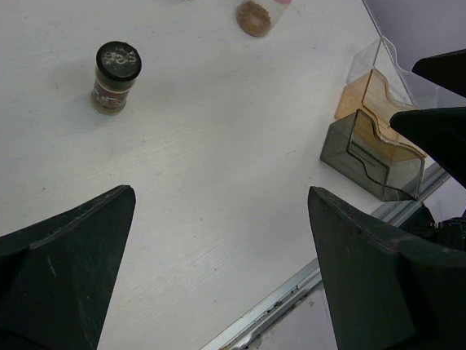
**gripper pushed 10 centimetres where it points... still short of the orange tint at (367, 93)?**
Yes.

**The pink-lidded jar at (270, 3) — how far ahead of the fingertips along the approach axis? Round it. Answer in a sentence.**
The approach depth from the fingertips to the pink-lidded jar at (270, 3) is about 37 centimetres.

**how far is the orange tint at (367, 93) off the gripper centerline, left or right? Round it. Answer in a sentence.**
The horizontal offset in the image from the tool tip to the orange tint at (367, 93) is 22 centimetres to the right.

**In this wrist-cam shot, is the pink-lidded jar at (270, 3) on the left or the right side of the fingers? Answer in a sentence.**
To line up with the pink-lidded jar at (270, 3), the gripper must shift right.

